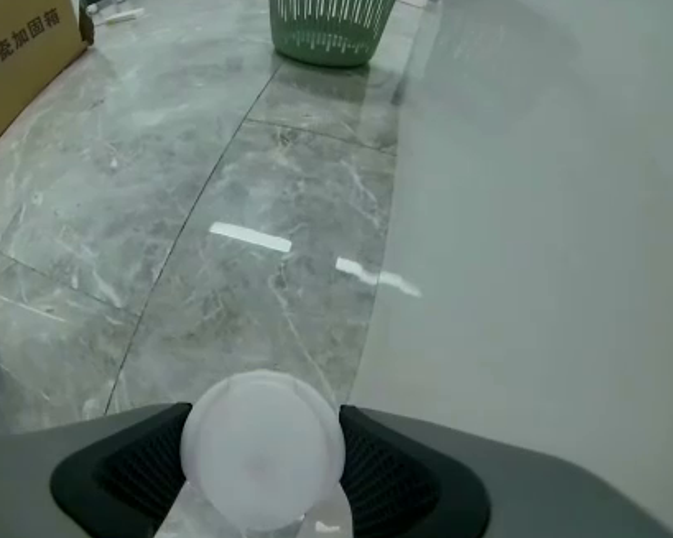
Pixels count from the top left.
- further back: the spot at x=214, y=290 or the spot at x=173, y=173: The spot at x=173, y=173.
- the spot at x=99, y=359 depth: 20.7 cm.
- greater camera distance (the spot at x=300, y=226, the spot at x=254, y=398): The spot at x=300, y=226.
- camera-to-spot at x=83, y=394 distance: 18.3 cm.
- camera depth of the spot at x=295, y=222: 34.6 cm.
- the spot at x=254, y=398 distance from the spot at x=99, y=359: 30.2 cm.
